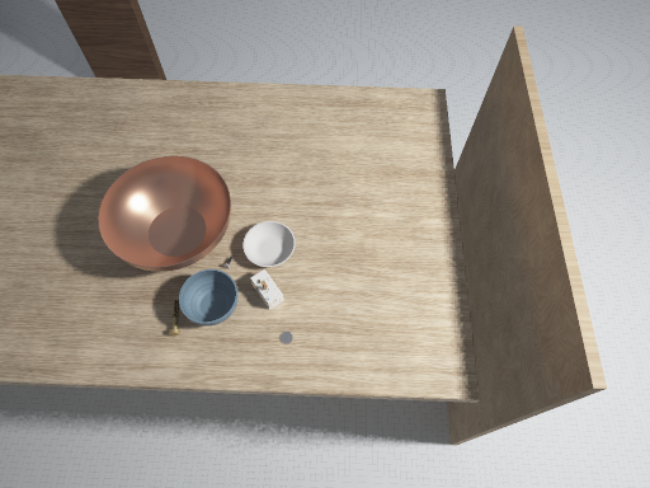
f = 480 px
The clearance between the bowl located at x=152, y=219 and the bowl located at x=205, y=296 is 0.7 inches.
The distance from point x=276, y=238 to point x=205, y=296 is 7.4 inches.
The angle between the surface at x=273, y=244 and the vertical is 89 degrees.
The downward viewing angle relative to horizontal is 62 degrees.
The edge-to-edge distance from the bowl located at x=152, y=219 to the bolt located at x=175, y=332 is 2.3 inches.
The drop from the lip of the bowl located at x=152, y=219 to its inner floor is 3.5 inches.
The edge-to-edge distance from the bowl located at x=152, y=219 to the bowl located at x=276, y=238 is 1.7 inches.
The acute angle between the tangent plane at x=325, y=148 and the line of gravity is 90 degrees.
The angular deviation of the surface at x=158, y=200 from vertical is 53 degrees.
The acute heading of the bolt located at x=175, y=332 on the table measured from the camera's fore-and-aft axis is 5 degrees.
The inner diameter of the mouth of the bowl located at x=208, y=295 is 4.0 inches.
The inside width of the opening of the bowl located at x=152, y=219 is 9.9 inches.
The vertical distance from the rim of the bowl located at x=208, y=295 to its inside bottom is 1.9 inches.
